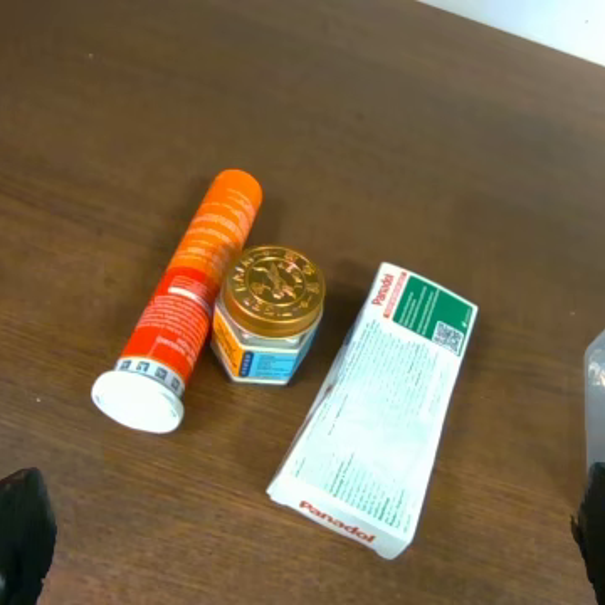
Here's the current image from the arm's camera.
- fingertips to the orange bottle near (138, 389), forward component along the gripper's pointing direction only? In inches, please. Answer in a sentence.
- For the fingertips to be even with the orange bottle near (138, 389), the arm must advance 3.6in.
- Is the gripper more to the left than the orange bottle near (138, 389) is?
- no
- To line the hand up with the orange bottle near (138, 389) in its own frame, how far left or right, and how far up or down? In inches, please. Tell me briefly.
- The gripper should go 2.6in to the left and 1.7in down.
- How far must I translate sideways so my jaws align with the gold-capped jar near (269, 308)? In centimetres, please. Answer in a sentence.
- The off-center distance of the gold-capped jar near (269, 308) from the gripper centerline is 1.9cm to the left.
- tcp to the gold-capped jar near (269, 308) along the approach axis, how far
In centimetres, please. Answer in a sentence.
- Depth-wise, along the approach, the gold-capped jar near (269, 308) lies in front of the fingers by 11.2cm.
